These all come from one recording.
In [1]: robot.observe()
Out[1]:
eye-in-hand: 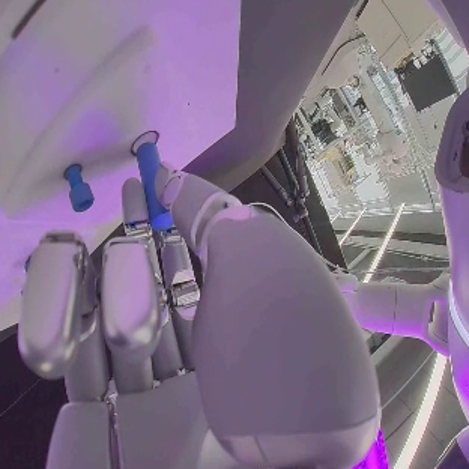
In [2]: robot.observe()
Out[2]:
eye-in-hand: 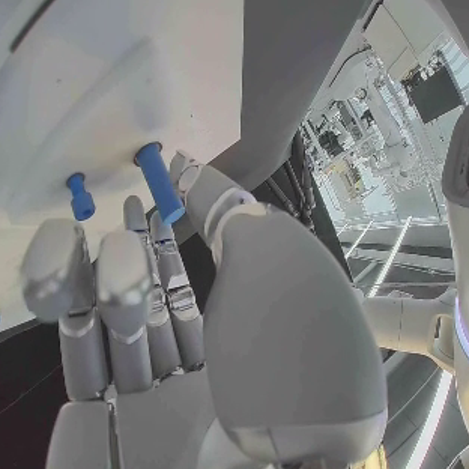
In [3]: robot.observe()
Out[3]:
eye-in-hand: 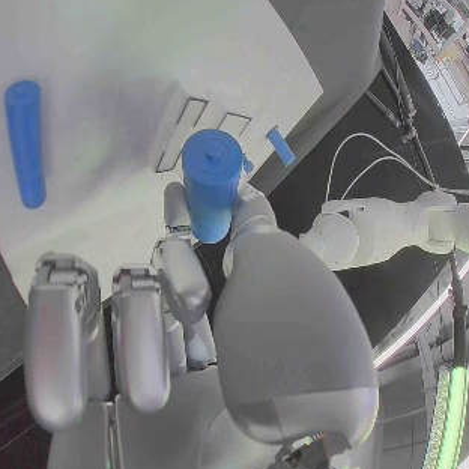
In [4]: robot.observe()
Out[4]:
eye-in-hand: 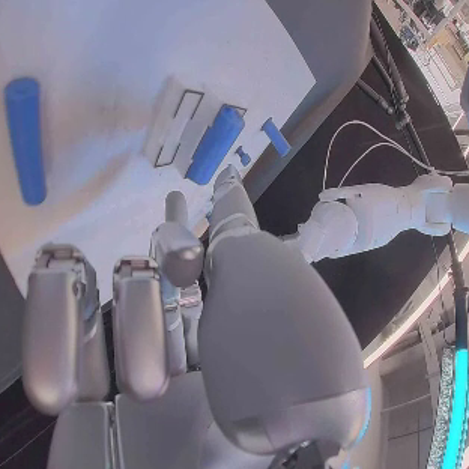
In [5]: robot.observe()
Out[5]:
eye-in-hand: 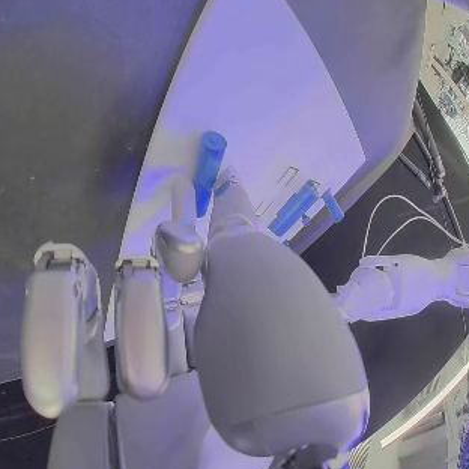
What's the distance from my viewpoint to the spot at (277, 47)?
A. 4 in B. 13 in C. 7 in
A. 4 in
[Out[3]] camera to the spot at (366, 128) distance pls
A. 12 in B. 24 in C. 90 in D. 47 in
B. 24 in
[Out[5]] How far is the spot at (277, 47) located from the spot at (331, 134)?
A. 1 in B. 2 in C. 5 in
C. 5 in
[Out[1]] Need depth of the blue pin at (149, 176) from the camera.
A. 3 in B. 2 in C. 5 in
C. 5 in
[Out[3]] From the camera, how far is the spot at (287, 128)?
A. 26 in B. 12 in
B. 12 in
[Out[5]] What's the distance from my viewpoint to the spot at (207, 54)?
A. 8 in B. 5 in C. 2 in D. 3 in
D. 3 in
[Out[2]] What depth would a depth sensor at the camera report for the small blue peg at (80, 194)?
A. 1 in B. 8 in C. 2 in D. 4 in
D. 4 in
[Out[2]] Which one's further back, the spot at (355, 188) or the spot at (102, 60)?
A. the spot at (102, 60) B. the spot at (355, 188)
B. the spot at (355, 188)
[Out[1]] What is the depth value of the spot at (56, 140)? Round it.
3 in
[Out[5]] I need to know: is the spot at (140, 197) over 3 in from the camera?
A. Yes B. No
A. Yes
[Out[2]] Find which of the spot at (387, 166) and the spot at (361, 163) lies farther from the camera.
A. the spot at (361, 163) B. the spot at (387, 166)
A. the spot at (361, 163)
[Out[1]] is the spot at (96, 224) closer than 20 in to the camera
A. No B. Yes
B. Yes
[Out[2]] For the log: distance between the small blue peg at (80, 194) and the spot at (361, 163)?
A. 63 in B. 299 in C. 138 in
C. 138 in
